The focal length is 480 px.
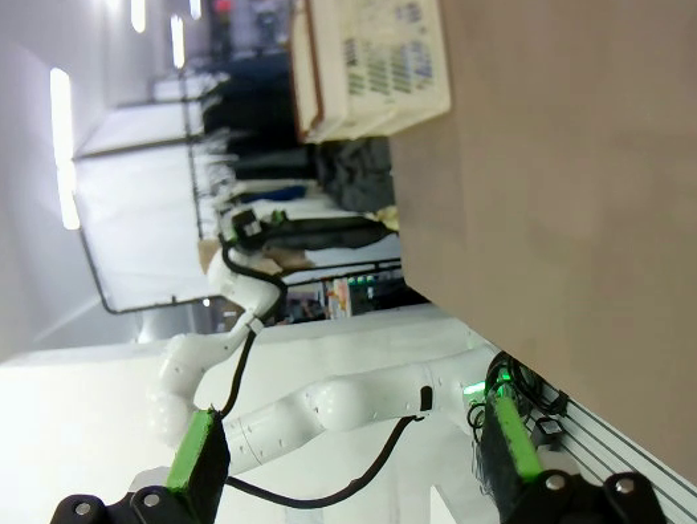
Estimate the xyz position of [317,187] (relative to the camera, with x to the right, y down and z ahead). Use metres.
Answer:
(-0.122, -0.291, 1.875)

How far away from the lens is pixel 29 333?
6.376 ft

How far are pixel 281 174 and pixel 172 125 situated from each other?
0.802 m

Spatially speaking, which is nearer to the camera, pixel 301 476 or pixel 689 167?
pixel 689 167

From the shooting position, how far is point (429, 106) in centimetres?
68.8

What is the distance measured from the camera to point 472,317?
0.720 meters

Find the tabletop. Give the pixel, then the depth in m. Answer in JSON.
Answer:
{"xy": [574, 200], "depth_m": 0.421}

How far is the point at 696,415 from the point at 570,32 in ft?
1.105

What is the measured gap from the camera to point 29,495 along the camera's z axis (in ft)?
5.065

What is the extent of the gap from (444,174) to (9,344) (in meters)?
1.999

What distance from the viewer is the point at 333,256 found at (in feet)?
6.333

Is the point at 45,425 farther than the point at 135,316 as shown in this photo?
No

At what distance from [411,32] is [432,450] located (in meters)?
1.361

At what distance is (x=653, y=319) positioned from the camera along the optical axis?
325 millimetres

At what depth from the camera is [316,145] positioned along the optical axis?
6.013ft

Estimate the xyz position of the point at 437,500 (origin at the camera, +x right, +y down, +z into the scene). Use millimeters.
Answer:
(220, 583, 1071)

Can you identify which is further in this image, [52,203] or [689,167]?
[52,203]

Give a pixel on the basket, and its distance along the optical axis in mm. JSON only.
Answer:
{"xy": [376, 41], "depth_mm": 643}

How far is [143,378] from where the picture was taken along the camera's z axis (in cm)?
150.5
